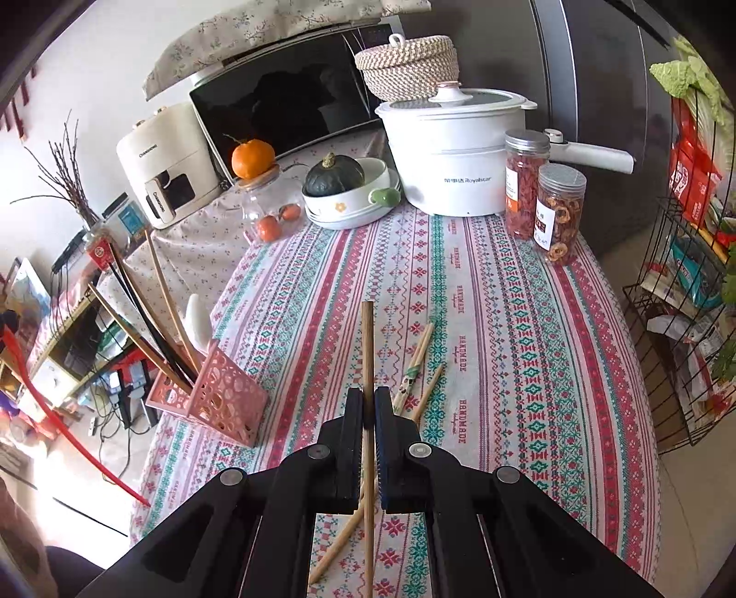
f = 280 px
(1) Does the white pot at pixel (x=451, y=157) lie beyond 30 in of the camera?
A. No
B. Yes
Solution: A
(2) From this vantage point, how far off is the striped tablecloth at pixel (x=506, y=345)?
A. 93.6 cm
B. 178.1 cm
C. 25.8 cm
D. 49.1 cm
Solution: C
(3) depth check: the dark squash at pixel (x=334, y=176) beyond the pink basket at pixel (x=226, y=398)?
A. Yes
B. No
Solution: A
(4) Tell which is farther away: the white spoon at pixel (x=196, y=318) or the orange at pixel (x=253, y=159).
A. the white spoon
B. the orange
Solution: B
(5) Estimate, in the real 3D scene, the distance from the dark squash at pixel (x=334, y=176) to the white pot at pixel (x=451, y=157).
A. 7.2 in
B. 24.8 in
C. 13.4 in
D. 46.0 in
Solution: A
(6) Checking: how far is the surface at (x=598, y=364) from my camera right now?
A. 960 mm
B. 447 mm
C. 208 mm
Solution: C
